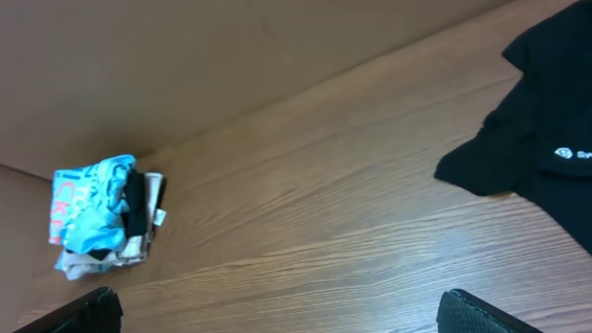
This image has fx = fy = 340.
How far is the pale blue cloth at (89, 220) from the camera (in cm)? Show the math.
Actual size ≈ 20.7 cm
Edge pixels: (87, 252), (95, 165)
Size in pixels = sqrt((95 - 87)^2 + (252 - 165)^2) = 87 px
Distance from the camera = focal length * actual size / size in pixels = 340 * 20.7 / 87 = 80.9 cm
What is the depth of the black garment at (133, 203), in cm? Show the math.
Actual size ≈ 15.4 cm
Edge pixels: (132, 170), (135, 235)
Size in pixels = sqrt((135 - 132)^2 + (235 - 170)^2) = 65 px
Distance from the camera = focal length * actual size / size in pixels = 340 * 15.4 / 65 = 80.6 cm
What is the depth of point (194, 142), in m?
0.902
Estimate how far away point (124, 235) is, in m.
0.762
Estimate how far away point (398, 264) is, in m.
0.538
